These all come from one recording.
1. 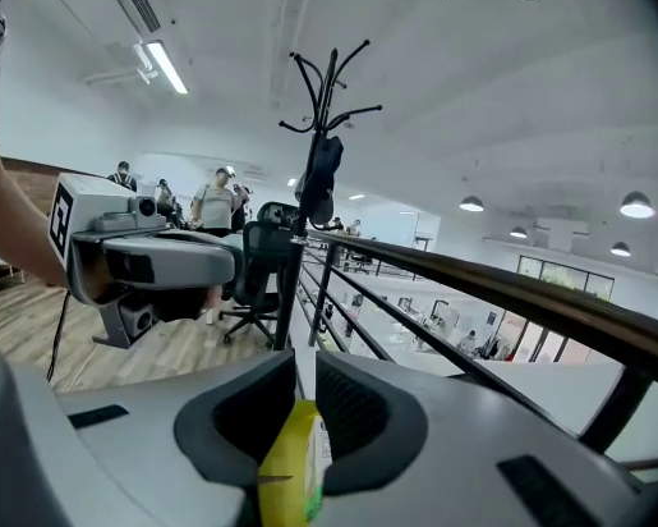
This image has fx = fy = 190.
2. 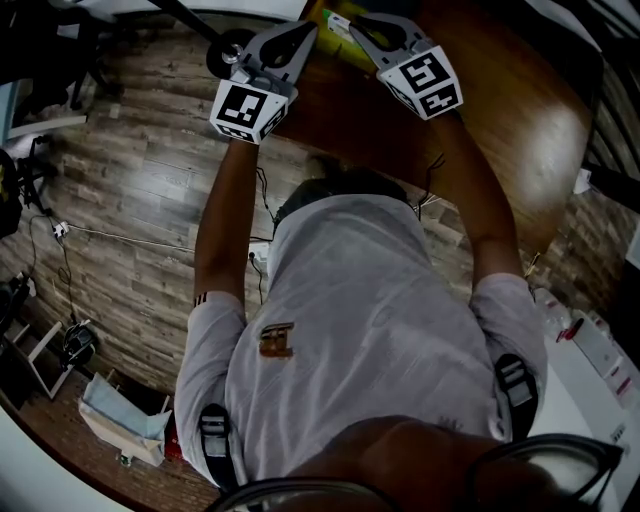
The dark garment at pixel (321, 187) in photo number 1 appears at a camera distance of 60 centimeters.
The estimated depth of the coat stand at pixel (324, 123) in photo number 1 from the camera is 59 centimeters.
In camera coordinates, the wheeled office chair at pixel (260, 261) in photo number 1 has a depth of 136 centimeters.
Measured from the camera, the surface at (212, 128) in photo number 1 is 326 centimeters away.
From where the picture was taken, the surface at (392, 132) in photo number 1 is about 404 centimeters away.
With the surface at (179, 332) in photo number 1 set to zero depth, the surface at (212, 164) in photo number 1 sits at 242 centimeters.
